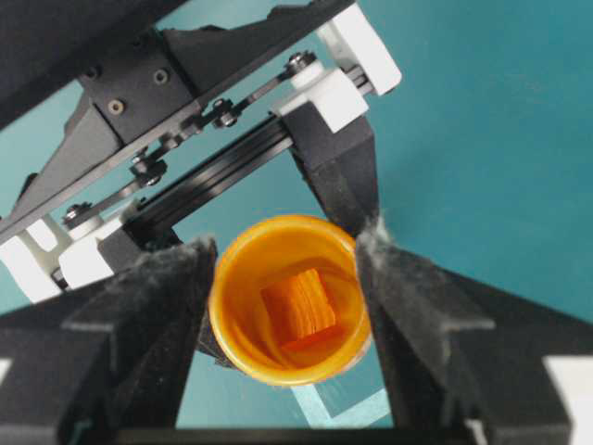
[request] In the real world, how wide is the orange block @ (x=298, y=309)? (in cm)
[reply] 1.8 cm
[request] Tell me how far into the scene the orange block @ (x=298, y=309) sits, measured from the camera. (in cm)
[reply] 18.3 cm
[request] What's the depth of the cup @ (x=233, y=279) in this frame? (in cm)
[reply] 17.3 cm
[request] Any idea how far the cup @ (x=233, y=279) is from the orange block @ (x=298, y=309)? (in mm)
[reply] 24 mm
